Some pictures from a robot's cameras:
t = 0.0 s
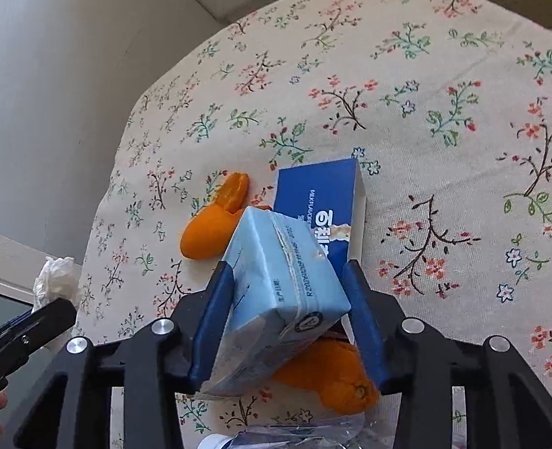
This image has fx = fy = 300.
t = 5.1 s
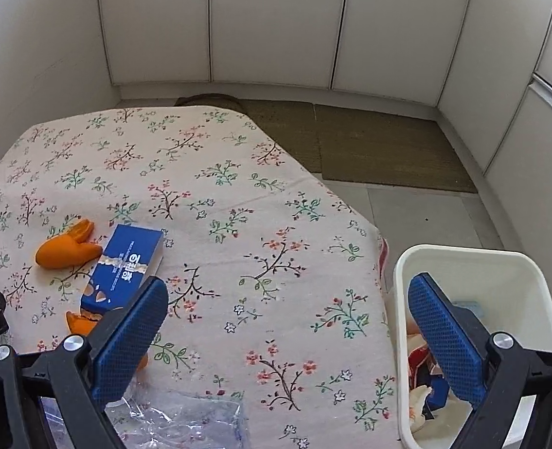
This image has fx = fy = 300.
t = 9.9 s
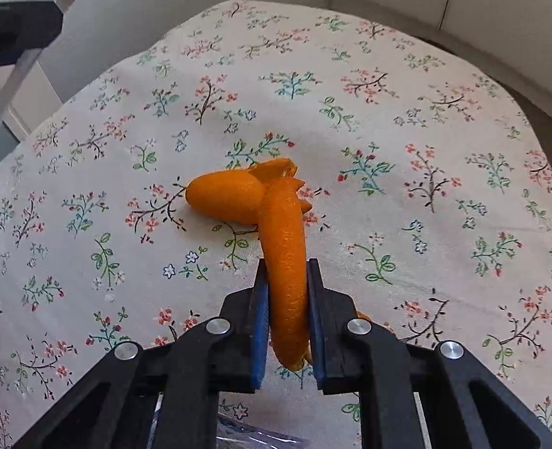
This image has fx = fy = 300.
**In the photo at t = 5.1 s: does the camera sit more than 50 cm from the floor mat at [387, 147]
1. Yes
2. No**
1

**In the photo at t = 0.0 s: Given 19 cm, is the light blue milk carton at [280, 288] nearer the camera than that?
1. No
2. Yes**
2

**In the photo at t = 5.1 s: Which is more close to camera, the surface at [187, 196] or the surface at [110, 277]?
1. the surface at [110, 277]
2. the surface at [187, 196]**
1

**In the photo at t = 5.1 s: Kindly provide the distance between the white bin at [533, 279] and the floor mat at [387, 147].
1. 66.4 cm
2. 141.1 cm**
1

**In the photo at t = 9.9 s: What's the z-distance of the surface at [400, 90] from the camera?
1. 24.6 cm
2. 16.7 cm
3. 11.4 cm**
1

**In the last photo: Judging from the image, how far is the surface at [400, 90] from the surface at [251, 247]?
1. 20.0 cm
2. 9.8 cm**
1

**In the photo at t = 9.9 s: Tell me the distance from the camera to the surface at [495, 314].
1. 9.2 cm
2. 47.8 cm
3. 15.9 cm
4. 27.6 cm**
3

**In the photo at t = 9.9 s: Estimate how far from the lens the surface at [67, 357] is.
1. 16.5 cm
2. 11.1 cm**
1

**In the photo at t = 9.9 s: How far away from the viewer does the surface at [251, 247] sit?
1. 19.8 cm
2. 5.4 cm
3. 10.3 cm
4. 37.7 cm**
1

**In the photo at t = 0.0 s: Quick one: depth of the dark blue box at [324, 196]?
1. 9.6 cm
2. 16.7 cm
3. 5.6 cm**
2

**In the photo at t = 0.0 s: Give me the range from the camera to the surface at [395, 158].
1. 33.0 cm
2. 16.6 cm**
2

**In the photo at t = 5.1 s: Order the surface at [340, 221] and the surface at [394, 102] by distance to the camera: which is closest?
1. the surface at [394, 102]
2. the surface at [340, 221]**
2

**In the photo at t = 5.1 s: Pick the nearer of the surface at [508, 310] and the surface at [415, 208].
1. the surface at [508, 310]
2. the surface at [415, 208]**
1

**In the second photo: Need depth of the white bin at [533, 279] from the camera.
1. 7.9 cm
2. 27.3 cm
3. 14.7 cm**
2

